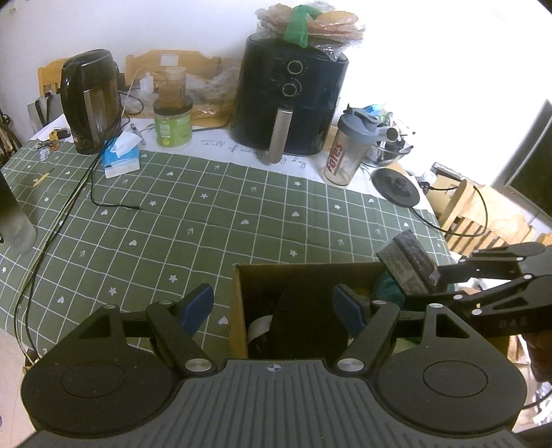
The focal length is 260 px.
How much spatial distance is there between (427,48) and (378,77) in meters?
0.223

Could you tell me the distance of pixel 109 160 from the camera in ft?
1.521

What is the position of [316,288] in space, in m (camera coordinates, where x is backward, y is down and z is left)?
(-0.220, 0.057, -0.036)

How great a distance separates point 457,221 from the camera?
24.29 inches

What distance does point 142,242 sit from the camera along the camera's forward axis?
0.401m

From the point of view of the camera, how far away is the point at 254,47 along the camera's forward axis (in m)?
0.443

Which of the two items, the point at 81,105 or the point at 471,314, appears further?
the point at 81,105

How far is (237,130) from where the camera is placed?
23.84 inches

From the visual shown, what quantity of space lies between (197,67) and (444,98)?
89.9 cm

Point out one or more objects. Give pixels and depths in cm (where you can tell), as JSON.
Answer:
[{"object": "shaker bottle", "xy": [349, 151], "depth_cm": 50.9}, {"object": "green checked tablecloth", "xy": [193, 221], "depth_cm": 45.2}, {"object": "green jar", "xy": [172, 120], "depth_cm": 50.9}, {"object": "loose black cable", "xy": [114, 205]}, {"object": "teal cloth", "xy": [388, 286]}, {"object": "tissue box", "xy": [123, 159], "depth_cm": 47.4}]

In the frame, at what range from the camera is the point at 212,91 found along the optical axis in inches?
27.39

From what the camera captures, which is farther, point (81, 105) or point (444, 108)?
point (444, 108)

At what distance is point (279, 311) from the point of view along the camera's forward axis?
198 millimetres

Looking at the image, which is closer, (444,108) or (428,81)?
(428,81)

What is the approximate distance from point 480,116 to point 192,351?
116.7cm

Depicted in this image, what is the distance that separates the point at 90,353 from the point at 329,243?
45.5 cm

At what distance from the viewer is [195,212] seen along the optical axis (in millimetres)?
465

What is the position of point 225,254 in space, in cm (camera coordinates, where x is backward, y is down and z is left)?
(-42.2, 5.1, 8.5)
